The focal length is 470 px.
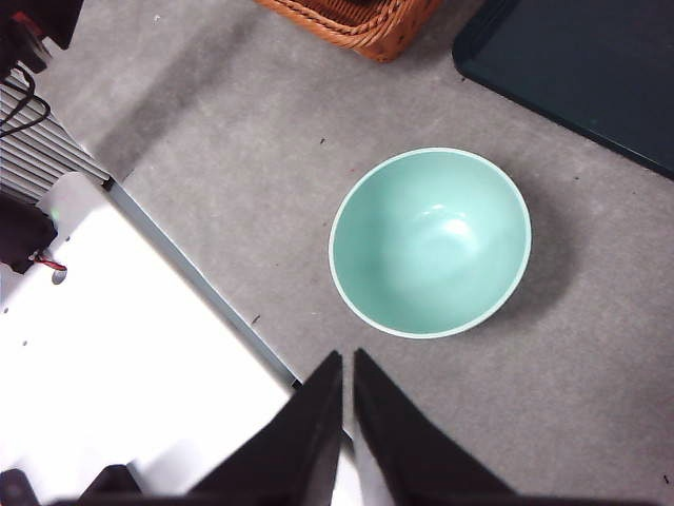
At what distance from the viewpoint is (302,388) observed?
9.9 cm

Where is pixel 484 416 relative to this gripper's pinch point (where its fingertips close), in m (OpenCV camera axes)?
(0.083, 0.070, 0.165)

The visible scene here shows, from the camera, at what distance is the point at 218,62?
1.578ft

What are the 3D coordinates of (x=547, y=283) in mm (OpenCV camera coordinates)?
(127, 20, 301)

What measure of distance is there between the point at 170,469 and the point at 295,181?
0.790 feet

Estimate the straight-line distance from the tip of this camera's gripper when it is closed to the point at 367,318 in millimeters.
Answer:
167

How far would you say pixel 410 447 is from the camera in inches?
3.03

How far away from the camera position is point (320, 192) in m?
0.386

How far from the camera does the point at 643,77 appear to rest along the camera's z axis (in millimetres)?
316

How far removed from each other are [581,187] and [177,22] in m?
0.454

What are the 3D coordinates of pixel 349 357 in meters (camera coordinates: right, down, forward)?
(0.003, 0.075, 0.333)

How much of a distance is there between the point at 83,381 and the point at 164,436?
0.104 metres

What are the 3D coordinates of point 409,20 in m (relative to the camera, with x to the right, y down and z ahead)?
(0.049, -0.179, 0.369)

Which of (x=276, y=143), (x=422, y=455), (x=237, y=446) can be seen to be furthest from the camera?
(x=276, y=143)

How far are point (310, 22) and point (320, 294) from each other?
0.680ft

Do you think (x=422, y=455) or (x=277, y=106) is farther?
(x=277, y=106)

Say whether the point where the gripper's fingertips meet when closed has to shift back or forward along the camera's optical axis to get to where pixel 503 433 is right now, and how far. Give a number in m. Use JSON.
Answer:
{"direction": "forward", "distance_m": 0.158}

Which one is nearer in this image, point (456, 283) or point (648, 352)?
point (648, 352)

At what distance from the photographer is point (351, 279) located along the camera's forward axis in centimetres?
30.9

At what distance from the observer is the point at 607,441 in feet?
0.859

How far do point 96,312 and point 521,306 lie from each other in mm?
361

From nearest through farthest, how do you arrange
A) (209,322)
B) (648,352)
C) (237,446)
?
1. (648,352)
2. (237,446)
3. (209,322)

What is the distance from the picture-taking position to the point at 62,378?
421 millimetres

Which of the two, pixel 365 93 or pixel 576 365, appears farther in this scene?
pixel 365 93

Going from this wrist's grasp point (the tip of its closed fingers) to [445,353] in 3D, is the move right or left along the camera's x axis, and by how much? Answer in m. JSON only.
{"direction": "right", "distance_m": 0.065}

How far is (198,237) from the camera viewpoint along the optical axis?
416mm

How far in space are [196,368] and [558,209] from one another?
11.39 inches
